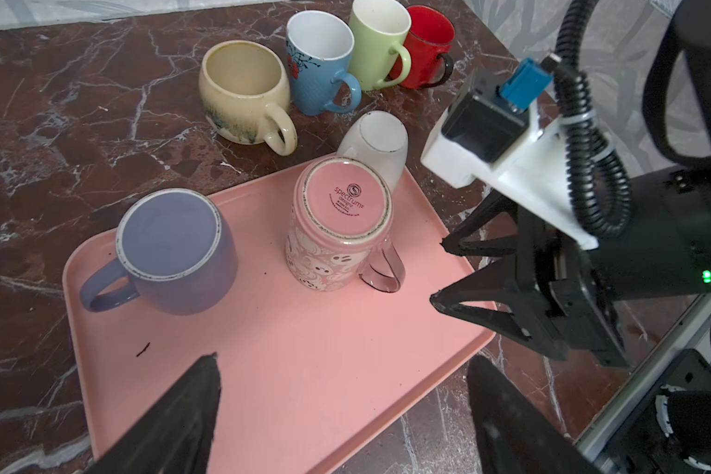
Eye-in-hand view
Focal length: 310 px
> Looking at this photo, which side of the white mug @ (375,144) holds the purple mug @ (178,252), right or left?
left
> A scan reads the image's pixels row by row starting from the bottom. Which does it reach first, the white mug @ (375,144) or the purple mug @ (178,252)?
the purple mug
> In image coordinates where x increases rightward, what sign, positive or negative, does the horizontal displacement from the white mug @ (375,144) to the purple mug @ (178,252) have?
negative
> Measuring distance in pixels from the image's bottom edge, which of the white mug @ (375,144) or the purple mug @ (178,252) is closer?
the purple mug
